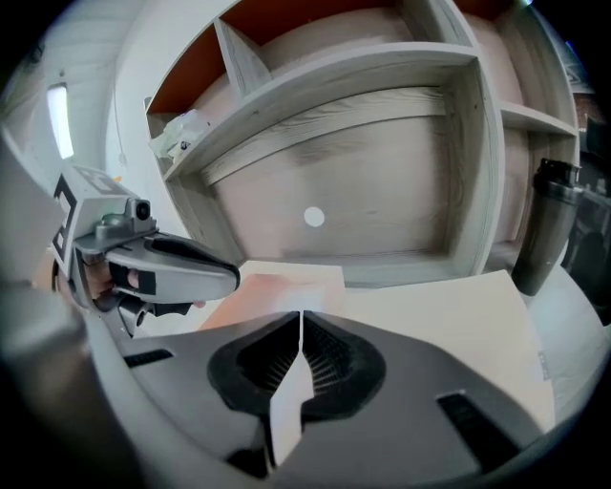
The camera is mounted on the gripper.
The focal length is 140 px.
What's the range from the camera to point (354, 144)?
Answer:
234 mm.
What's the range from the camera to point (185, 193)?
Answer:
325 mm.
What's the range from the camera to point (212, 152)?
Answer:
260 mm.
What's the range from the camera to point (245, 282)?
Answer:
278 mm.
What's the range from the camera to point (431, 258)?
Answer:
253 mm.
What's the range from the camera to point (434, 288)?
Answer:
174 mm.
